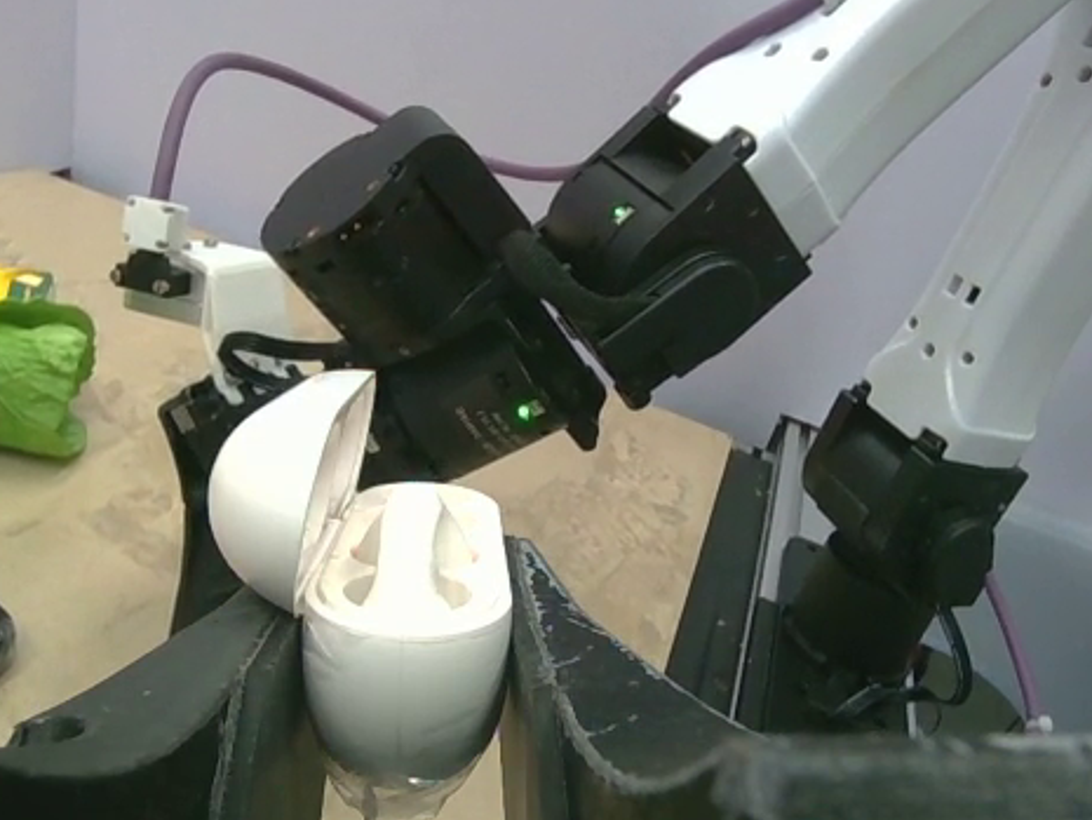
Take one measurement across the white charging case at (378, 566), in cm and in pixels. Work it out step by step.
True size ≈ 5.0 cm
Endpoints: (287, 393), (478, 754)
Size in the image = √((478 - 287)² + (754 - 393)²) = 408 px
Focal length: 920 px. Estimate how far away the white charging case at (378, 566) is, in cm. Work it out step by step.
Distance = focal length × true size / size in the image = 920 × 5.0 / 408 = 11.3 cm
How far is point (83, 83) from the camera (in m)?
0.89
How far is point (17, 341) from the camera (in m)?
0.47
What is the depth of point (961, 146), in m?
0.64
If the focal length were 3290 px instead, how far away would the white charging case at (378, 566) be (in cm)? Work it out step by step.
Distance = focal length × true size / size in the image = 3290 × 5.0 / 408 = 40.3 cm
